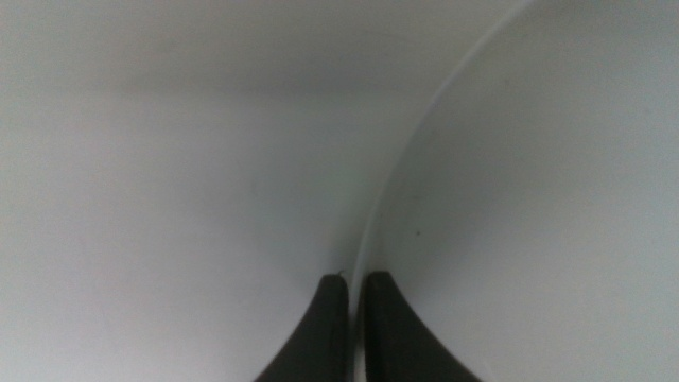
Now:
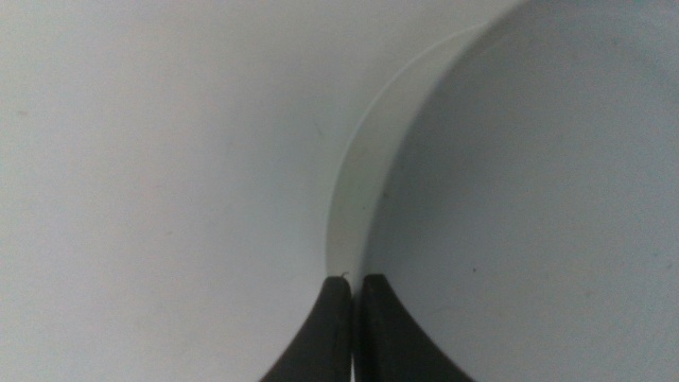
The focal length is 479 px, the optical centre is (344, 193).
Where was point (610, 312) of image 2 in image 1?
out of view
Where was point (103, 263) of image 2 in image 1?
out of view
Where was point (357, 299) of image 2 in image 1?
on the gripper
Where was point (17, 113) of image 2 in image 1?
out of view
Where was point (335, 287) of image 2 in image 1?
on the gripper
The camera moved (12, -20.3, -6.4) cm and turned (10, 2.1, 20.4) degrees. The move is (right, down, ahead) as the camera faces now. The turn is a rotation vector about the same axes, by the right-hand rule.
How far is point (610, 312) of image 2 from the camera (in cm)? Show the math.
Match in image 1: out of view, so can't triangulate
Depth ≈ 18.3 cm
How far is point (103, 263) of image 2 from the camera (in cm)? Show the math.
Match in image 1: out of view, so can't triangulate
Depth ≈ 17.9 cm
